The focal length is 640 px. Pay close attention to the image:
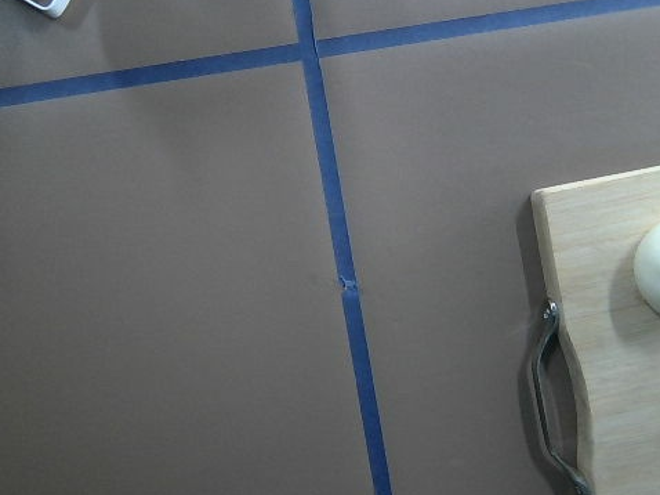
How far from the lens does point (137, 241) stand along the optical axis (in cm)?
35.3

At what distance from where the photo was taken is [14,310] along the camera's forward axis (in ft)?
1.148

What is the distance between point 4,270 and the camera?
349mm

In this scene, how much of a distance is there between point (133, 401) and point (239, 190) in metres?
0.130

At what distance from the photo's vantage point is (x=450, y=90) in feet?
1.186

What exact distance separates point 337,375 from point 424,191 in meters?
0.115

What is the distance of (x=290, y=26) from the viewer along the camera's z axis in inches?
13.92

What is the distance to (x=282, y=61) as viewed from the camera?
354 mm

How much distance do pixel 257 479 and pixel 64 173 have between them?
0.199 meters

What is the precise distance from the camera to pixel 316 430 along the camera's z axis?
0.364 meters

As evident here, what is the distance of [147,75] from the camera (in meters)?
0.350

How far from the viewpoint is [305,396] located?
0.363m

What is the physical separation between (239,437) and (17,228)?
0.167 m

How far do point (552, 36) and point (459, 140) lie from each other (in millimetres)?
81

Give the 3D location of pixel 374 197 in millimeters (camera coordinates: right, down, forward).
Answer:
(25, -28, 361)

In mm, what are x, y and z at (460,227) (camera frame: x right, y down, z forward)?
(74, -11, 365)

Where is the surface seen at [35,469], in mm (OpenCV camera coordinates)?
(-161, 121, 354)

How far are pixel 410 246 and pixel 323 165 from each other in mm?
67
